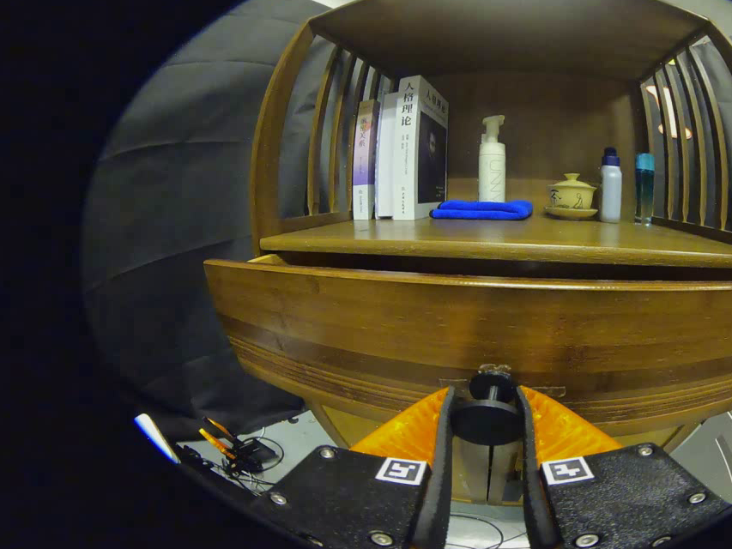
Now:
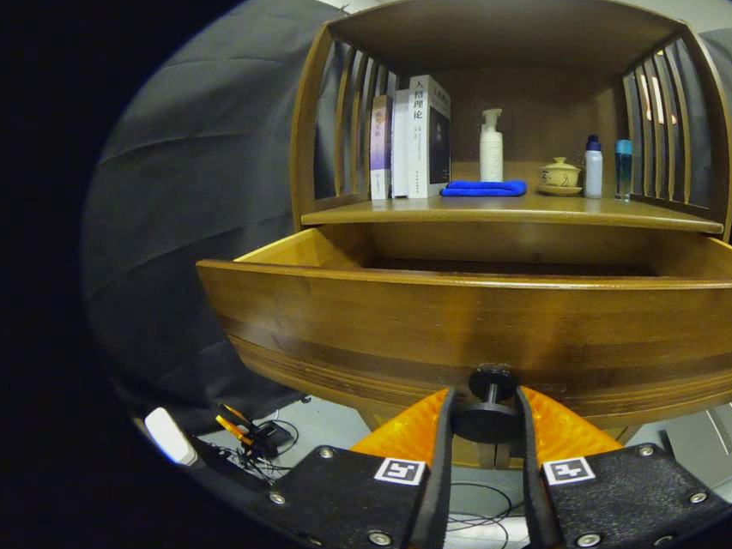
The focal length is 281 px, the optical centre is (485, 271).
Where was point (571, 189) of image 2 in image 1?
[585, 211]
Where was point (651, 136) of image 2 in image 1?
[677, 151]
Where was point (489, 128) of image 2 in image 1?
[490, 138]
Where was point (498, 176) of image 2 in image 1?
[499, 195]
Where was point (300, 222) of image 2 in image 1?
[260, 247]
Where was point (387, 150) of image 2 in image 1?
[371, 162]
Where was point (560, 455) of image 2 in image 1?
on the gripper
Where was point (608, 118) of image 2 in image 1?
[626, 129]
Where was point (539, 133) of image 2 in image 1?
[547, 146]
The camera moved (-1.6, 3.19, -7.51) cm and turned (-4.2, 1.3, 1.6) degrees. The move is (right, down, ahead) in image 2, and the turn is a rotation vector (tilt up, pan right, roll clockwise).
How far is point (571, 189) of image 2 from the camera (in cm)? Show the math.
Match in image 1: (585, 211)
Lens distortion: too large to triangulate
Depth: about 47.6 cm
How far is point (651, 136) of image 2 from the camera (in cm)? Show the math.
Match in image 1: (677, 151)
Lens distortion: too large to triangulate
Depth: about 39.8 cm
